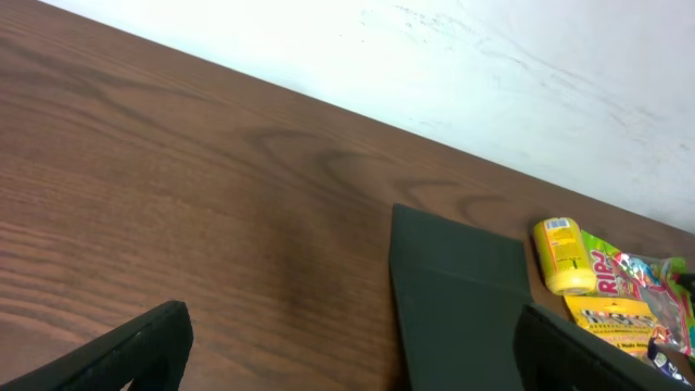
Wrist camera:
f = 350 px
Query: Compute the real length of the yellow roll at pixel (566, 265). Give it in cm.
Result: 10.0
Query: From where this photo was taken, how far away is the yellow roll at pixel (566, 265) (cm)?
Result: 44.2
